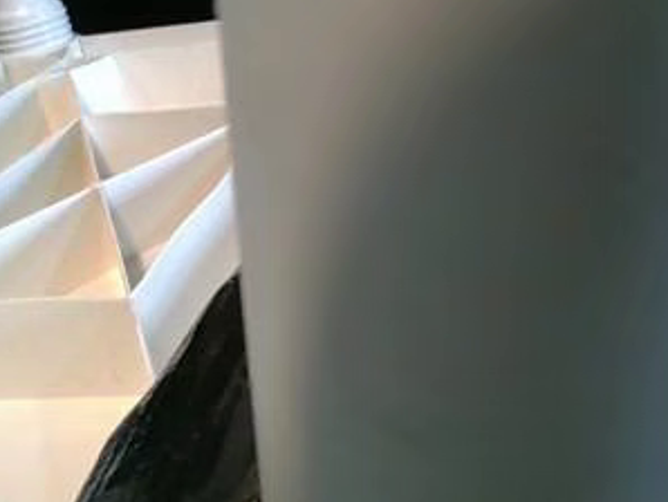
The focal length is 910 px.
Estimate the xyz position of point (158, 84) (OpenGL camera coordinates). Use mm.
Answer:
(-90, 87, -476)

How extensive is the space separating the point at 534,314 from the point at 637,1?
0.019 metres

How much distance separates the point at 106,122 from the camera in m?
0.418

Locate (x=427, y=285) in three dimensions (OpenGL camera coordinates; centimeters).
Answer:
(0.5, -0.2, -5.3)

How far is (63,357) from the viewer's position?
0.866 ft

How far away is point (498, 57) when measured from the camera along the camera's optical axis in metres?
0.046

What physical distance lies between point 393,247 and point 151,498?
2.7 cm

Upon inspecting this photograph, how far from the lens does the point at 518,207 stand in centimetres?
4.9

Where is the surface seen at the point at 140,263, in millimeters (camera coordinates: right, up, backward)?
(-67, -4, -329)

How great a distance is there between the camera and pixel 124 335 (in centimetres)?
26.0

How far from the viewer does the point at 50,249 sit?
0.322 meters

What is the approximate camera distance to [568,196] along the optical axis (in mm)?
48

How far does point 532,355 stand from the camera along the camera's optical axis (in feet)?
0.174

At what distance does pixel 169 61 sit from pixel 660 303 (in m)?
0.461

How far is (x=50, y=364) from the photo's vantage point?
0.869 ft

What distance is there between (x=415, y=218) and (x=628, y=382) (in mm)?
16

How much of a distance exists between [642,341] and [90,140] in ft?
1.253
